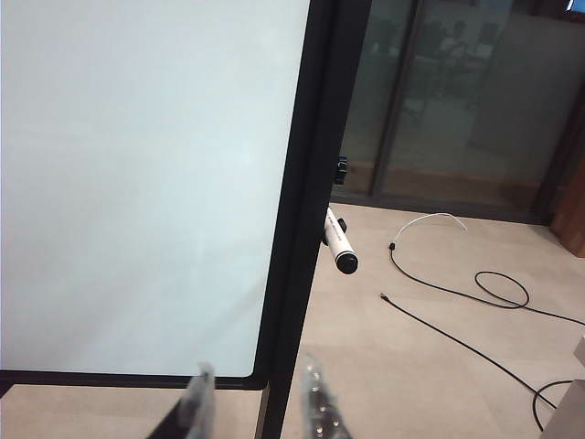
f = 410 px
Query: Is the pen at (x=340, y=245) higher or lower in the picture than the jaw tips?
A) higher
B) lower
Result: A
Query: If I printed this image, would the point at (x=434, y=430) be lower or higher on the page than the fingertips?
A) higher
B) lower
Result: B
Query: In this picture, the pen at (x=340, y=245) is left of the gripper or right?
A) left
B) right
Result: B
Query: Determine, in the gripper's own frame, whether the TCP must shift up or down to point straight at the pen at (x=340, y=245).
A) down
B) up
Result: A
